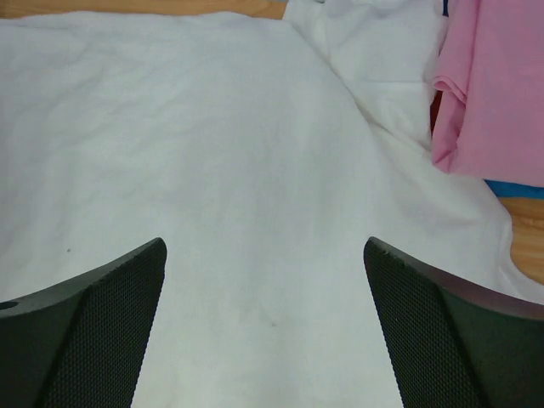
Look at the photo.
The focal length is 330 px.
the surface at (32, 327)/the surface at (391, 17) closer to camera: surface at (32, 327)
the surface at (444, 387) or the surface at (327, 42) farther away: surface at (327, 42)
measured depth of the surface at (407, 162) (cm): 34.6
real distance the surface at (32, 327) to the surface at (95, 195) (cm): 35.2
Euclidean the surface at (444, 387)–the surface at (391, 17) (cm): 36.6
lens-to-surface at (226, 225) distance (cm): 36.6
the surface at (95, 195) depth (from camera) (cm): 38.0
